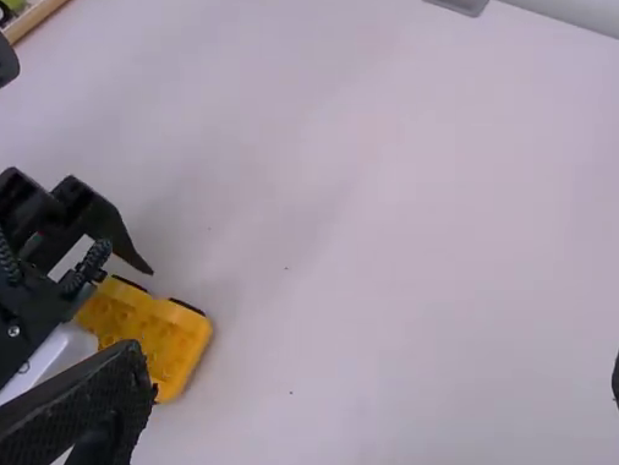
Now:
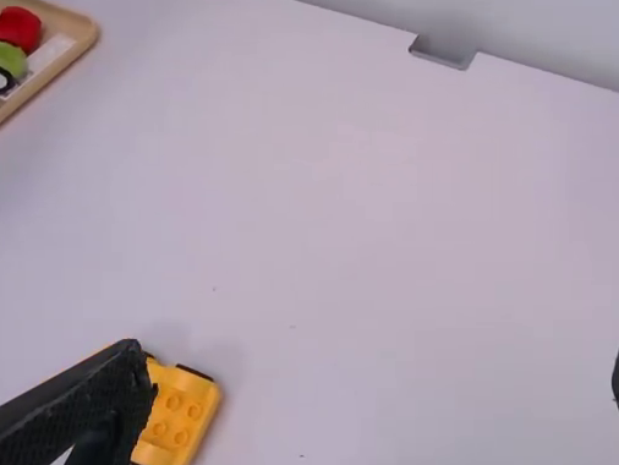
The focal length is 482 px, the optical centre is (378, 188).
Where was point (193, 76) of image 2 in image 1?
[196, 14]
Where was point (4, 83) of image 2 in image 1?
[0, 15]
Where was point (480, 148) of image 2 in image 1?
[487, 98]
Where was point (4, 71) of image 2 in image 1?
[0, 2]
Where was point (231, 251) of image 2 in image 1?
[228, 191]
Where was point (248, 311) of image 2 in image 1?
[243, 250]
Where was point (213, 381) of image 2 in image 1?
[205, 315]
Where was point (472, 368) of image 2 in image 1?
[465, 315]
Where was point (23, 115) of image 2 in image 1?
[22, 48]
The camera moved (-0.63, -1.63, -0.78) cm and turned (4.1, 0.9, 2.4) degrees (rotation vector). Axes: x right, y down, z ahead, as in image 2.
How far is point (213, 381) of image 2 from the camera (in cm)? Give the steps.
Same point in image 1: (205, 315)
Lens distortion: small
Corrected for the turn = (205, 315) rotated by (-4.1, -0.9, -2.4) degrees = (199, 361)
Shift in y = 361 - 381 = -20 px
Pixels from centre = 361 - 188 = 173 px
Depth = (focal length * move down - pixels from centre * move ahead) / shift = (482 * (-1.63) - 173 * (-0.78)) / (-20) = (-785.66 - (-134.94)) / (-20) = -650.72 / (-20) = 32.5 cm
